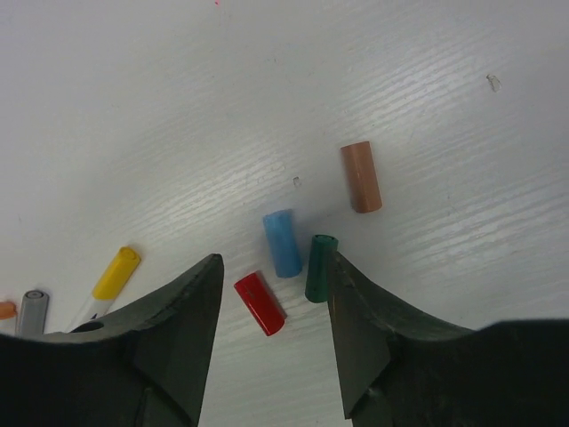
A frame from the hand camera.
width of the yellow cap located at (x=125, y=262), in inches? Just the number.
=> 0.5
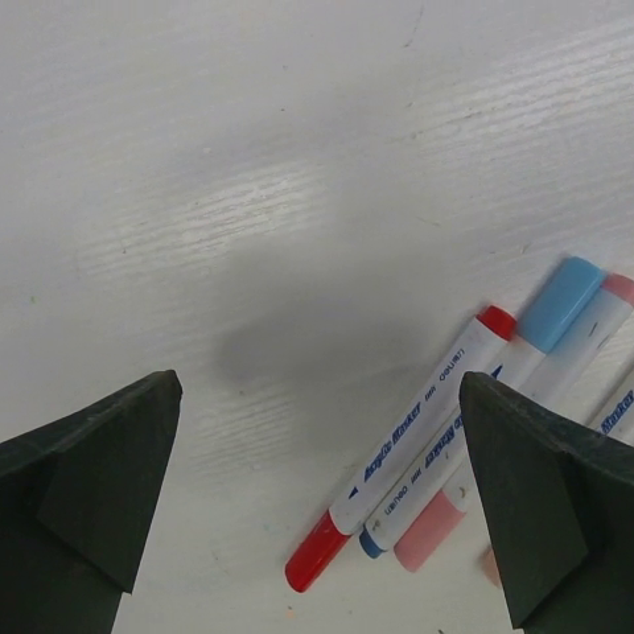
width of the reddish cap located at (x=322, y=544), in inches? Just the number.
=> 0.5
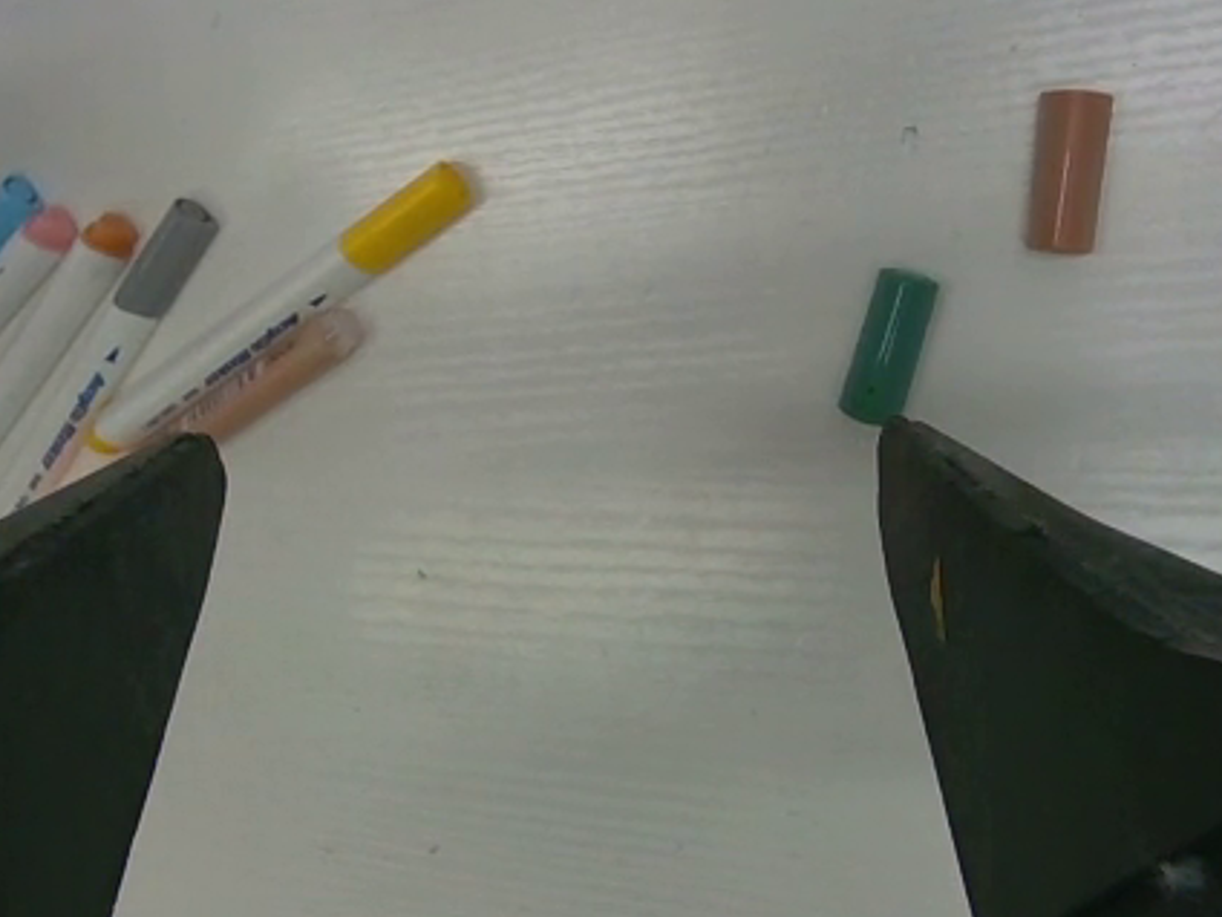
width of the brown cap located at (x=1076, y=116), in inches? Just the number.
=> 0.5
